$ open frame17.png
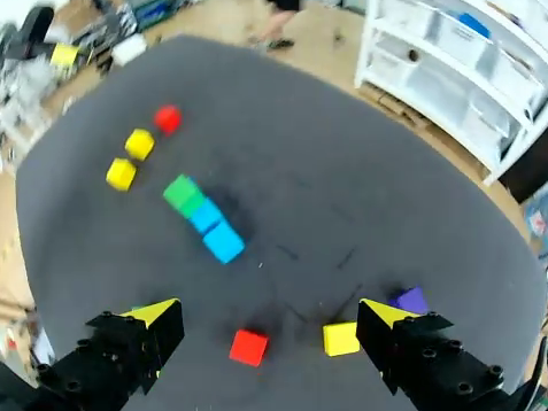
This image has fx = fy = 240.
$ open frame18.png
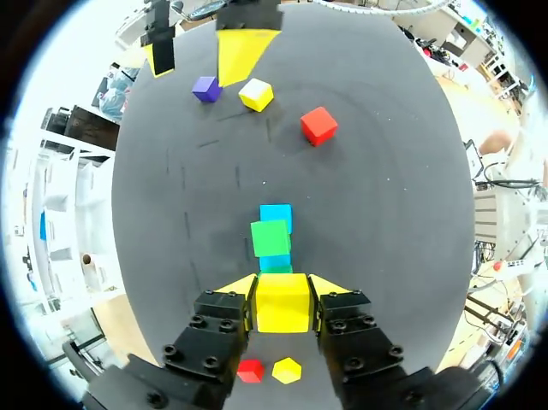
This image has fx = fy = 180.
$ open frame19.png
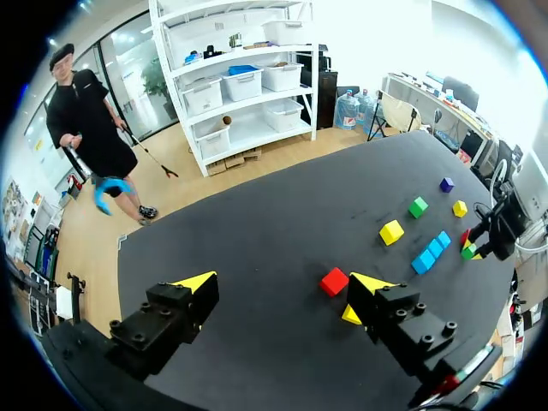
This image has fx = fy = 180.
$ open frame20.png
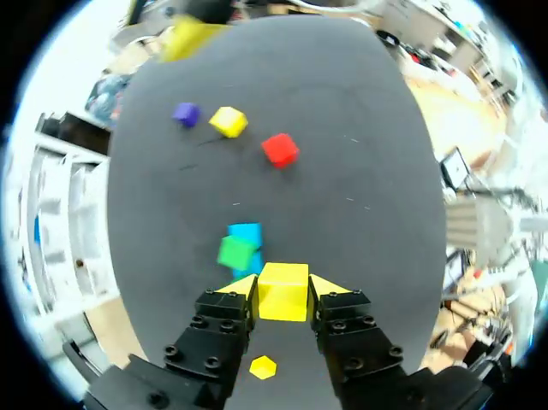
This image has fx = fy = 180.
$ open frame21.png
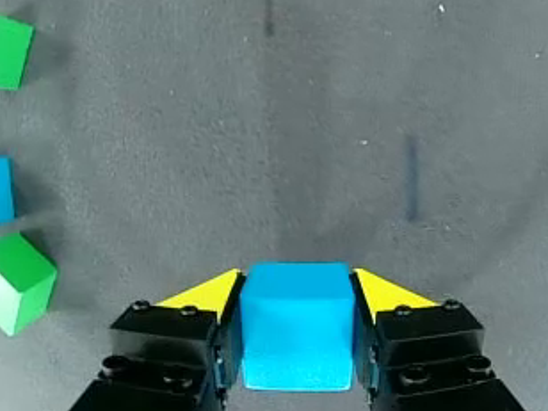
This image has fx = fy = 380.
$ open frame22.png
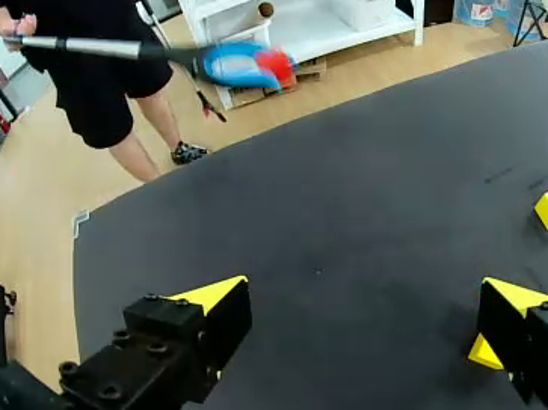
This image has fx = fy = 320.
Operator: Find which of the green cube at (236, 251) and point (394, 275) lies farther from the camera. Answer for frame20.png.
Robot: The more distant is point (394, 275).
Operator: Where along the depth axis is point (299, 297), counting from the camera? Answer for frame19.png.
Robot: About 249 mm from the camera.
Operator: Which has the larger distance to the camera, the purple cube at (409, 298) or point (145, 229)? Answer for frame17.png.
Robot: I'd go with point (145, 229).
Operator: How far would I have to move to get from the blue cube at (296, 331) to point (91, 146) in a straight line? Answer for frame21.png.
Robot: roughly 106 mm
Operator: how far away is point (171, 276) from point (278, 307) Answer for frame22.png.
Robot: Around 126 mm, point to point.
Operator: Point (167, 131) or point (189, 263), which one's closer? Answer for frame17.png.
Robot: Should be point (189, 263).
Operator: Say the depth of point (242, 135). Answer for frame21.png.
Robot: Maybe 130 mm.
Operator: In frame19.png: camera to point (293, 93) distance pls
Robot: Roughly 1279 mm.
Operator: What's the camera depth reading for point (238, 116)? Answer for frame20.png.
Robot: Roughly 216 mm.
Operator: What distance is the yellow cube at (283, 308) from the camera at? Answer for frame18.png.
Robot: The depth is 89 mm.
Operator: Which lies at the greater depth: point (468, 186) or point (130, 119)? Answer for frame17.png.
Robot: Point (130, 119), it's more distant.
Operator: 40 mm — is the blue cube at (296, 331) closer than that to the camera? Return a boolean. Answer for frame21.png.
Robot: false
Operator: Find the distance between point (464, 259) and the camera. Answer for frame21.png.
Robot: The depth is 130 mm.
